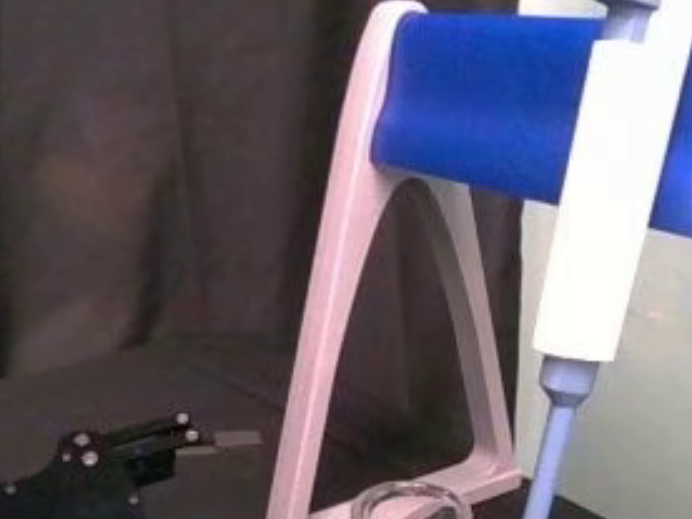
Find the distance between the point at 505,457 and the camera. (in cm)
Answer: 59.4 centimeters
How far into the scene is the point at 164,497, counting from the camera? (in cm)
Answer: 57.1 centimeters
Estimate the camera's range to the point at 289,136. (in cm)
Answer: 84.0 centimeters
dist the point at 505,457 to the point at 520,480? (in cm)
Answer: 2.8 centimeters
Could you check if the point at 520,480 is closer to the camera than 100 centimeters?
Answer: yes
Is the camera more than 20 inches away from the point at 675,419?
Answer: yes
